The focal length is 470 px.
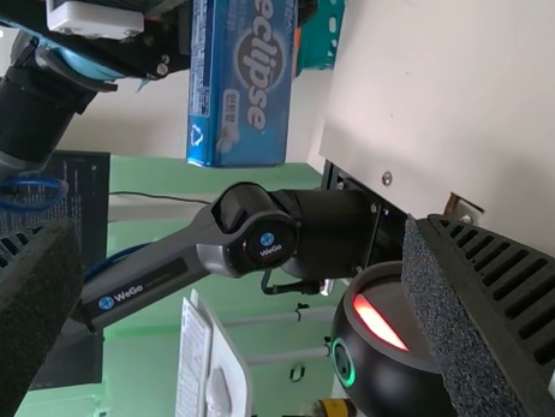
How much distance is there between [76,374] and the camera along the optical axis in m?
1.023

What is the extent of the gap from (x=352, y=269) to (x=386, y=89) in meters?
0.193

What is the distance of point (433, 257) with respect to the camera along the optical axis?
0.096 m

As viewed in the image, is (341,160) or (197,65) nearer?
(197,65)

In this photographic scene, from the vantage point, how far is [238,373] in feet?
2.919

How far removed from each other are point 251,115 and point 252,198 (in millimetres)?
290

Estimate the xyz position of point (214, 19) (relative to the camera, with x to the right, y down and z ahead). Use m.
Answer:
(-0.022, -0.065, 0.161)

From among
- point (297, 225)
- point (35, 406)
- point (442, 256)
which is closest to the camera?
point (442, 256)

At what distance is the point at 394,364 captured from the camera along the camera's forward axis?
8.91 inches

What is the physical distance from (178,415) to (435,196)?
105.4cm

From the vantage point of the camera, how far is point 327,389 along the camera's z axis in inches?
62.70

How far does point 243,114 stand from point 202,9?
0.040 metres

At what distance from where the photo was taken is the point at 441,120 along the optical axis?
39.1 centimetres

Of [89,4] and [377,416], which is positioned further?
[377,416]

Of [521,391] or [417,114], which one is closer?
[521,391]

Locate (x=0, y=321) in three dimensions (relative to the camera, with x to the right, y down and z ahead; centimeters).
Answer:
(-4.6, 1.9, 7.7)

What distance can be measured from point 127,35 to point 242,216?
251 mm

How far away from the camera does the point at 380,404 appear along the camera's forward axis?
0.775ft

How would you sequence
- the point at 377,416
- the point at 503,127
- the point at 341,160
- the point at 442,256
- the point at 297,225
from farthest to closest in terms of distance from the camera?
1. the point at 341,160
2. the point at 297,225
3. the point at 503,127
4. the point at 377,416
5. the point at 442,256

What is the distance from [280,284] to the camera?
569mm

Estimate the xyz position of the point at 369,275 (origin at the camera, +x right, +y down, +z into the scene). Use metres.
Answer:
(0.056, 0.041, 0.289)

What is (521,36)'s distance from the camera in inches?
12.56

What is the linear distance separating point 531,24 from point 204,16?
0.252 metres
